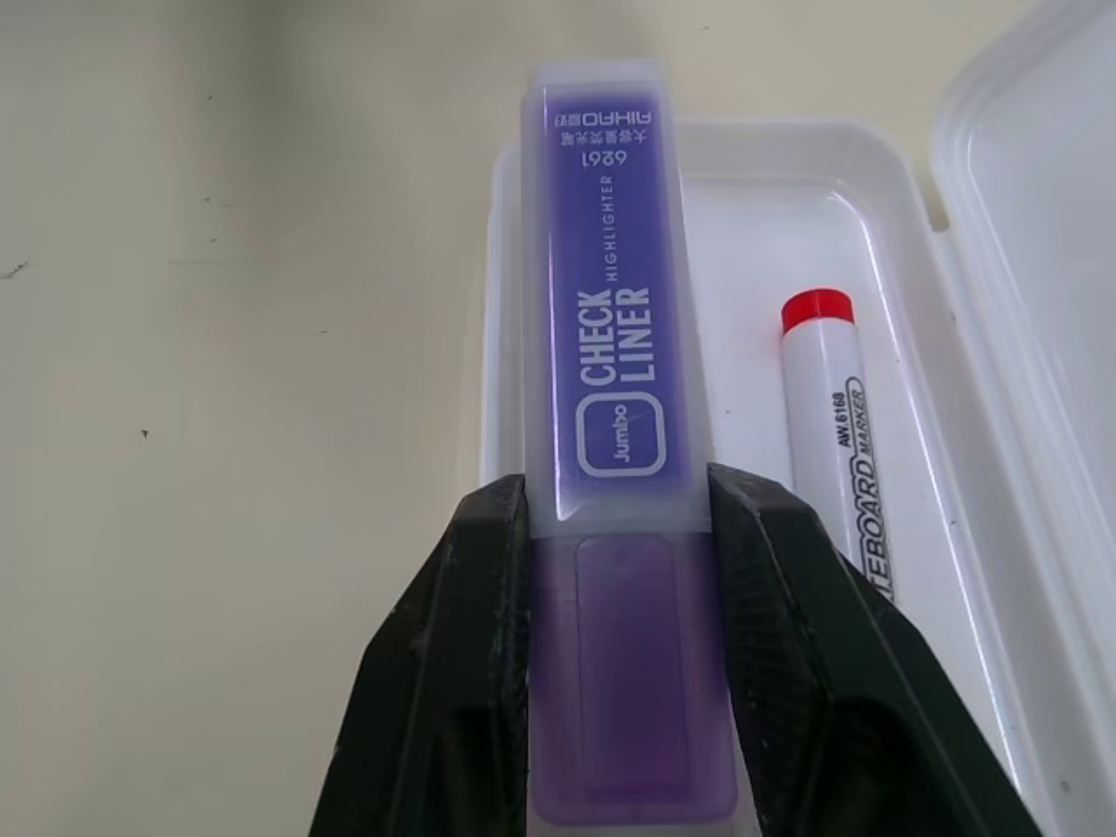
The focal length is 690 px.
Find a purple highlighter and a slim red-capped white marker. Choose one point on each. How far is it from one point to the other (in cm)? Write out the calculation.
Purple highlighter: at (630, 693), depth ≈ 8.3 cm
Slim red-capped white marker: at (823, 365), depth ≈ 14.2 cm
Difference in the image plane ≈ 6.5 cm
Depth difference = 14.2 - 8.3 = 5.9 cm
Straight-line distance = √(difference in the image plane² + depth difference²) = √(6.5² + 5.9²) = 8.8 cm
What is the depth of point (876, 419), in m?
0.146
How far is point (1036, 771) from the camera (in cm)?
11.7
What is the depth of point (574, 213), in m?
0.103
